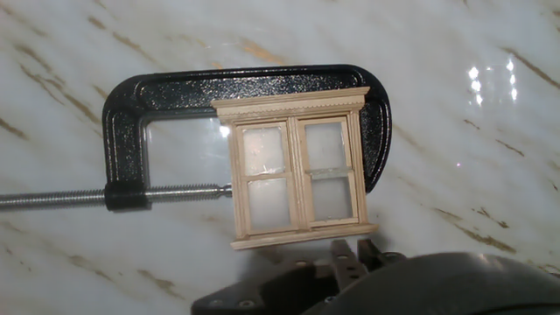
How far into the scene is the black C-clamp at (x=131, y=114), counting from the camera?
Depth: 15.8 inches.
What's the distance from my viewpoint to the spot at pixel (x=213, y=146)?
It's 16.5 inches away.
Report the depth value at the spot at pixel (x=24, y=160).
Its depth is about 15.8 inches.
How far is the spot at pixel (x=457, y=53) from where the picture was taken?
The spot at pixel (x=457, y=53) sits about 17.7 inches away.
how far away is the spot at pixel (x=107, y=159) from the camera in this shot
That's 15.6 inches.
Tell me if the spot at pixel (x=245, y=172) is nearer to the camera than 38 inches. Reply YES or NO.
YES
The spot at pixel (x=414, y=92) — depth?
17.4 inches, roughly.
